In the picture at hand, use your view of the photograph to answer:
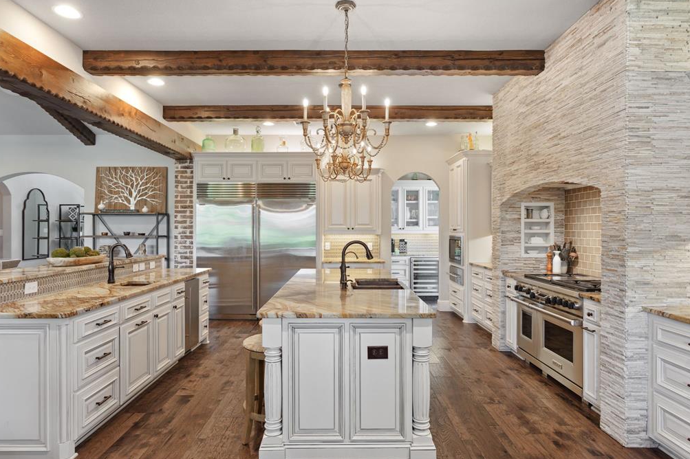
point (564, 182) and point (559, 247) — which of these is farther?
point (559, 247)

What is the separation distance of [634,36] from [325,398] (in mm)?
3021

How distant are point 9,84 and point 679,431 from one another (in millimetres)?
4897

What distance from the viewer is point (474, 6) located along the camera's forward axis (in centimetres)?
305

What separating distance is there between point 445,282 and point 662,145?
15.2 ft

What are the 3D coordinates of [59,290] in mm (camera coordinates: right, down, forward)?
(-2214, 472, 3328)

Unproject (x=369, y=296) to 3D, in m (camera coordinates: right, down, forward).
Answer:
(0.17, 0.47, 3.00)

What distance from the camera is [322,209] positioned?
665cm

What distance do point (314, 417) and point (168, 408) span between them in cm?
142

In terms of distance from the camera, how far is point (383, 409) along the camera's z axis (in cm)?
257

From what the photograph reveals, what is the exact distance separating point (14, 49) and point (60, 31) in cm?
65

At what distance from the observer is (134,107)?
471 centimetres

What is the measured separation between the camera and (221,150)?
724cm

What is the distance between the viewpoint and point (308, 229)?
6472mm

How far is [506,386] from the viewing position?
377 cm

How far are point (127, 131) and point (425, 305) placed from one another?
3.77 meters

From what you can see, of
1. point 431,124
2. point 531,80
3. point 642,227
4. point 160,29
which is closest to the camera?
point 642,227

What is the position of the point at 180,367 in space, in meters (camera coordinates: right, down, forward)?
(-1.63, 1.37, 4.25)

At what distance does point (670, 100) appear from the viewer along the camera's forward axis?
109 inches

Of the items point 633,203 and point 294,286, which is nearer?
point 633,203

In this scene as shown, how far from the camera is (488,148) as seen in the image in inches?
277

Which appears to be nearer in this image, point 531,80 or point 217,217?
point 531,80

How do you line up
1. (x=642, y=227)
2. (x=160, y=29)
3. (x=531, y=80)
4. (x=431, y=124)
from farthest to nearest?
(x=431, y=124)
(x=531, y=80)
(x=160, y=29)
(x=642, y=227)
